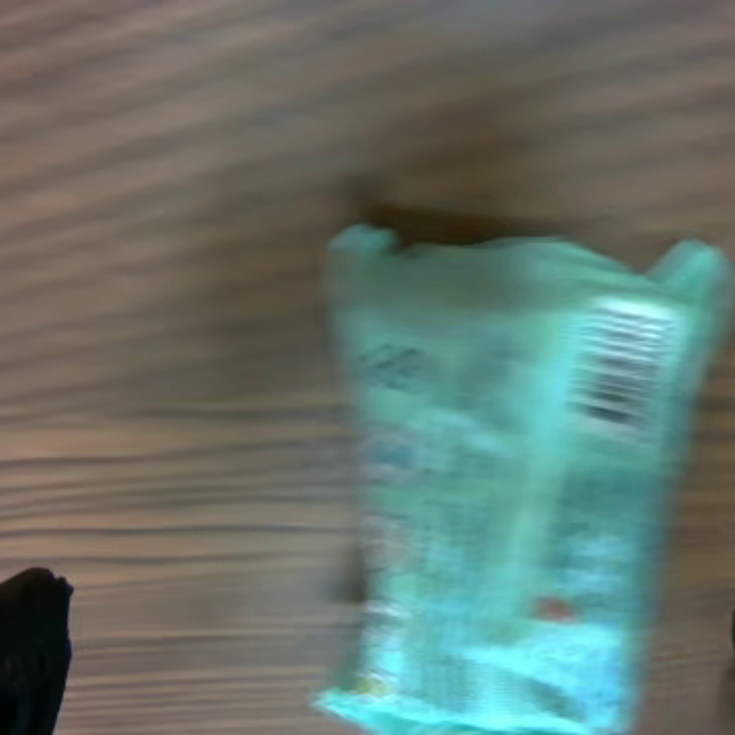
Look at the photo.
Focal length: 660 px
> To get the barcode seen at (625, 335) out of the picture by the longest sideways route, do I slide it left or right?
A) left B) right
A
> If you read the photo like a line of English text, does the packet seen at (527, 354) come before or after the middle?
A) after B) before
A
